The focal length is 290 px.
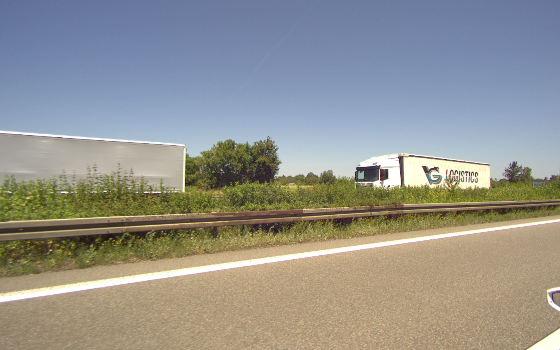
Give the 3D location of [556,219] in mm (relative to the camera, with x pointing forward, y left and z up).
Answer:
(11731, -11201, -1646)

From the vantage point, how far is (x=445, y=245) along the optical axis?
6.62 m

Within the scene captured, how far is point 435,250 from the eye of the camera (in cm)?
609

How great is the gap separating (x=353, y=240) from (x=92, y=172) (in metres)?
6.15

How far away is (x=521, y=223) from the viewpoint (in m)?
10.3

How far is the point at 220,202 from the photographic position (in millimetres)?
7752

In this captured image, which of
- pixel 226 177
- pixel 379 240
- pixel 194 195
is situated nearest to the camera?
pixel 379 240

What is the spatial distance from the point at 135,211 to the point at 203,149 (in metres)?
13.4

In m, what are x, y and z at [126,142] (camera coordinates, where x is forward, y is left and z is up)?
(16.41, 8.87, 1.88)

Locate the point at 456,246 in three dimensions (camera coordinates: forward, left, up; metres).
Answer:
(6.47, -3.91, -1.51)

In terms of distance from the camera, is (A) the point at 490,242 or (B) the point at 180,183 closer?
(A) the point at 490,242

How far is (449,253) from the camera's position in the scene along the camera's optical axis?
580 centimetres

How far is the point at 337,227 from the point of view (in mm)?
7836

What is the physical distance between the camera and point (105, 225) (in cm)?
516

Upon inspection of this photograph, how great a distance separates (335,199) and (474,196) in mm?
7573

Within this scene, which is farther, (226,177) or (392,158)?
(226,177)

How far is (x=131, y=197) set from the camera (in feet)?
21.3

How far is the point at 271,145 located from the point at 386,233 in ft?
139

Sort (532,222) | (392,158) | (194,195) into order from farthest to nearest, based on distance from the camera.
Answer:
(392,158) → (532,222) → (194,195)

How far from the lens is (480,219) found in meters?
11.0

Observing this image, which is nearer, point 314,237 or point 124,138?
point 314,237

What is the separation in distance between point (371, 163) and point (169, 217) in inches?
794

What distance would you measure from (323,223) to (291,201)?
1.34m
